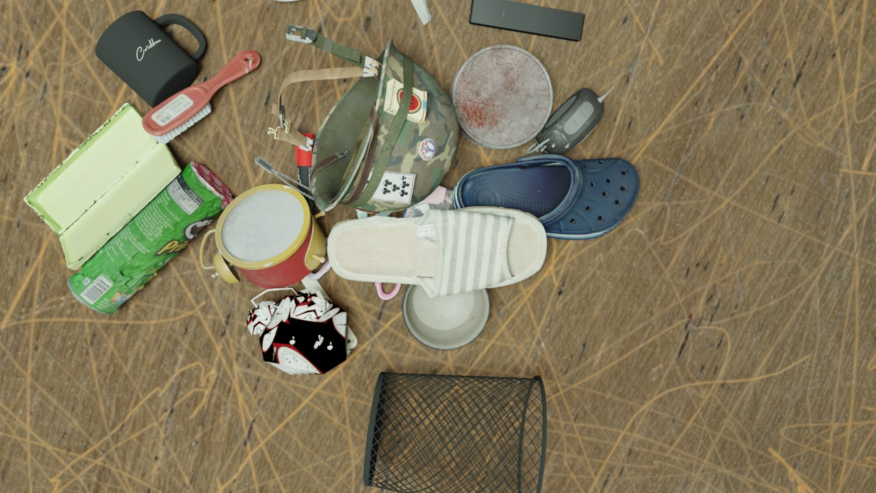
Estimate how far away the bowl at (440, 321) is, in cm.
84.6
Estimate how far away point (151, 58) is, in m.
0.735
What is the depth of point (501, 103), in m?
0.798
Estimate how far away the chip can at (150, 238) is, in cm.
80.1
